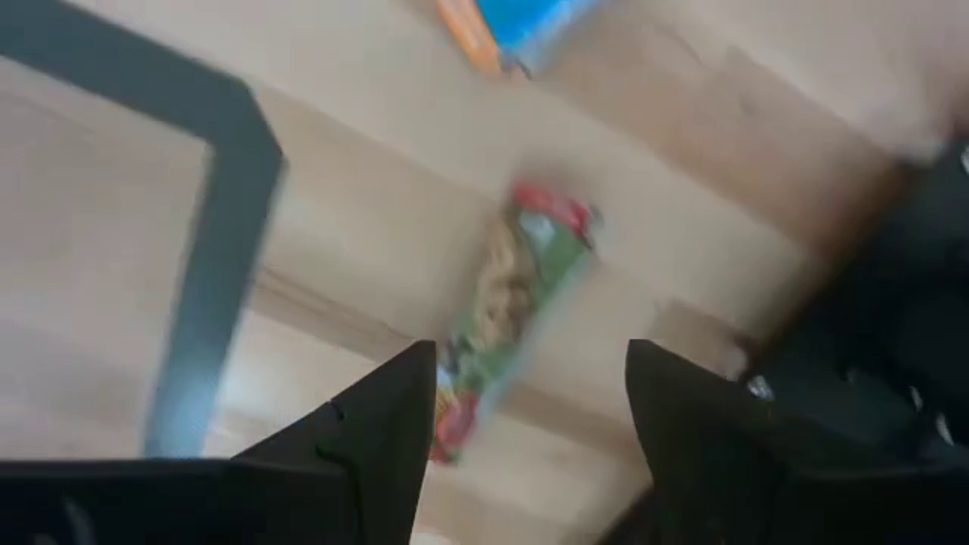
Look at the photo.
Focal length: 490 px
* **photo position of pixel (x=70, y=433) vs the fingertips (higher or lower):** Lower.
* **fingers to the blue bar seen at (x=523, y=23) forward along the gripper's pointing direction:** 6.3 centimeters.
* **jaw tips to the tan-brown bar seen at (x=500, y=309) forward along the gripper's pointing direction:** 7.6 centimeters.
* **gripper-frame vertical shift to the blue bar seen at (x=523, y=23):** 7.4 centimeters up.
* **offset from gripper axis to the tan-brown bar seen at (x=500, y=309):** 0.5 centimeters to the left, then 2.3 centimeters down.
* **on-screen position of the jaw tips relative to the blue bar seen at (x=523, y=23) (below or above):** Below.
